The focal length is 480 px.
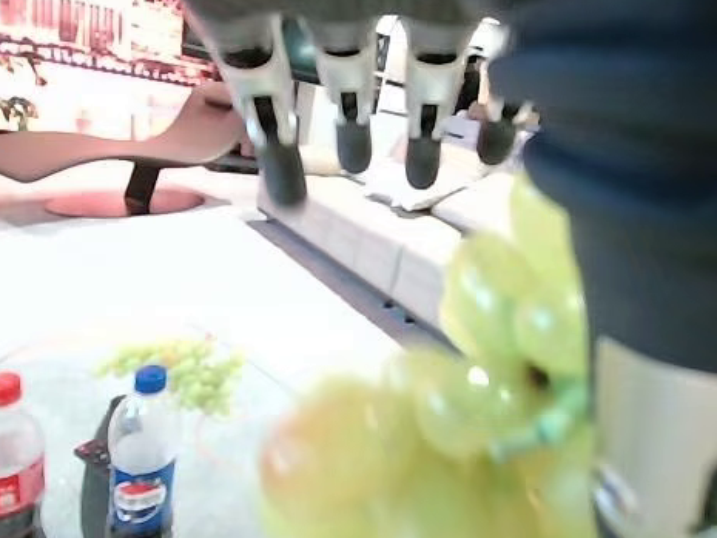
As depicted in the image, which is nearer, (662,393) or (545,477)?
(662,393)

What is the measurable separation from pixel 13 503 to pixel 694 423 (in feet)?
1.864

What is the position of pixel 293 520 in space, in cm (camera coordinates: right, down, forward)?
(-1.2, 4.9, 9.6)

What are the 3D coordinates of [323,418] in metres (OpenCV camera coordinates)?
(-0.007, 0.031, 0.101)

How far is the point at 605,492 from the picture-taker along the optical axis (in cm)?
7.6

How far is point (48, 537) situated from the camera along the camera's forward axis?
52.8cm

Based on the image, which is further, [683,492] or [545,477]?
[545,477]

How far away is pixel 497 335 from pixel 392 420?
2.8 cm

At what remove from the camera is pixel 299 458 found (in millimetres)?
97

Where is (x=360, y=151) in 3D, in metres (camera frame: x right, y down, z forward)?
(0.001, -0.042, 0.172)

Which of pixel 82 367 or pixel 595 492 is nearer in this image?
pixel 595 492

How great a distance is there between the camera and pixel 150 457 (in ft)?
1.636

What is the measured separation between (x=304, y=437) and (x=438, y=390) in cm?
2.9

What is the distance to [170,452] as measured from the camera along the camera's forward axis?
51.7 centimetres

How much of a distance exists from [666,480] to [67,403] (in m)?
0.808

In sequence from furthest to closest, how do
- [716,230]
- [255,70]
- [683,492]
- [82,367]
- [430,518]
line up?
1. [82,367]
2. [255,70]
3. [430,518]
4. [683,492]
5. [716,230]

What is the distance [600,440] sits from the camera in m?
0.073

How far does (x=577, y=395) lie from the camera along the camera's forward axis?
3.68 inches

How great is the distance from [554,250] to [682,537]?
0.054 metres

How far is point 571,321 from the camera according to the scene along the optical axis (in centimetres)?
9.0

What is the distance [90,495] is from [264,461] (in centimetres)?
60.2

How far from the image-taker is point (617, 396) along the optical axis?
6.6 centimetres

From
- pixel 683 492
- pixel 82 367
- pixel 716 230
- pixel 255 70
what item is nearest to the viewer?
pixel 716 230
